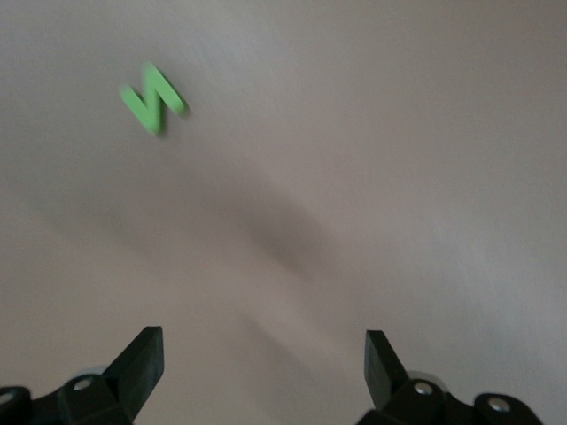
**Question:** Which of the spot at <58, 375> and the spot at <462, 28> is at the front, depth-wise?
**Answer:** The spot at <462, 28>.

**Question:** the depth at the spot at <508, 390>?
**Answer:** 220 millimeters.

**Question:** Compute the norm of the vector from the spot at <508, 390> to the spot at <17, 57>.
**Answer:** 386 millimeters.

**Question:** depth from camera for the spot at <27, 115>
**Answer:** 227 millimeters.

**Question:** Estimate the camera's range to the spot at <549, 274>.
**Answer:** 209 millimeters.

**Question:** Tell me the distance from the viewpoint to the spot at <469, 180>.
**Answer:** 207 millimeters.

**Question:** How far is the spot at <17, 57> from me, looking through this camera?
**Answer:** 223 millimeters.

